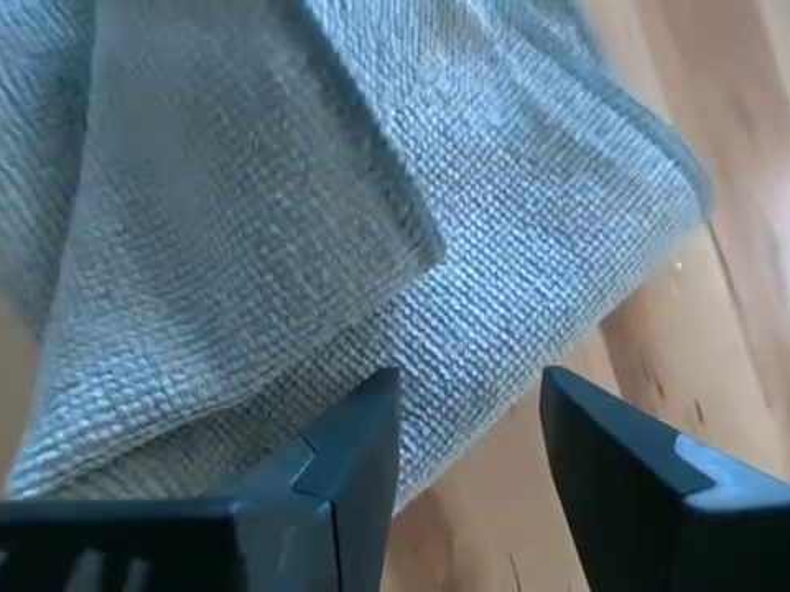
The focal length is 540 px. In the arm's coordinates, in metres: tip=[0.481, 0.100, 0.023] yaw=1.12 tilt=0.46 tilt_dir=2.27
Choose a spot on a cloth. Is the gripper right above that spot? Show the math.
Cloth: pixel (211, 165)
Going straight down, the gripper lands at: (478, 390)
Offset right in the picture: about -0.053 m
Offset up in the picture: about 0.043 m
Picture right, in the arm's axes = (cos(yaw), sin(yaw)) = (cos(1.12), sin(1.12)) = (0.436, 0.900)
Picture up, in the arm's axes = (-sin(yaw), cos(yaw)) = (-0.900, 0.436)
Move = offset right * picture right + offset up * picture up = -0.053 * (0.436, 0.900) + 0.043 * (-0.900, 0.436) = (-0.062, -0.029) m
New position = tip + move = (0.481, 0.100) + (-0.062, -0.029) = (0.419, 0.071) m
Length of the move = sqrt((-0.062)^2 + (-0.029)^2) = 0.068 m
Lined up (within 0.02 m)? 0.068 >= 0.02, so no
